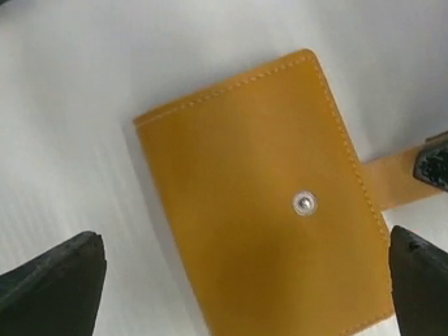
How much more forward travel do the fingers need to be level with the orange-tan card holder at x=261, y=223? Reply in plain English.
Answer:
In the gripper's forward direction, the gap from the tips to the orange-tan card holder at x=261, y=223 measures 1.1 in.
